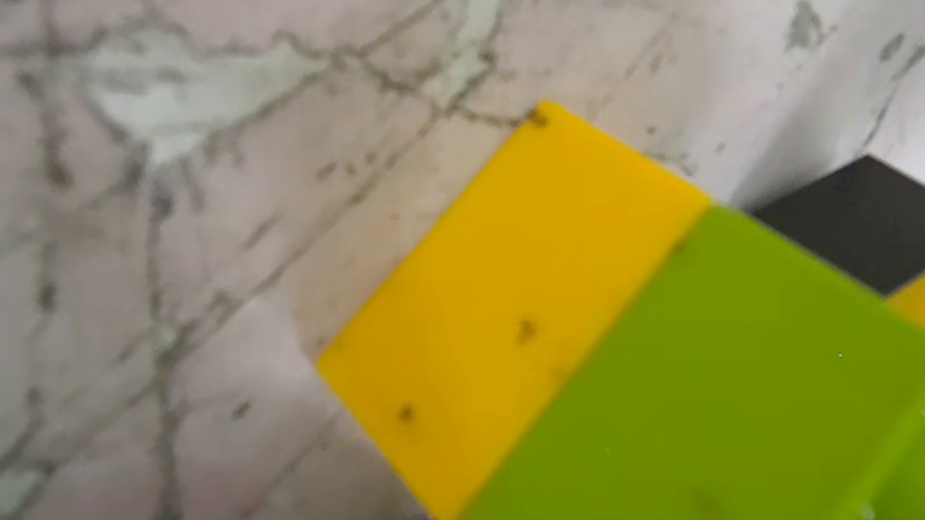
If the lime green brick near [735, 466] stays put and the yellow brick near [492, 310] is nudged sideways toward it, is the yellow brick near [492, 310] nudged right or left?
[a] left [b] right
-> [b]
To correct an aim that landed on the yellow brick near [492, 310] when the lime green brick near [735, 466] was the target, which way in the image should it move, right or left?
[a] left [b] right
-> [b]
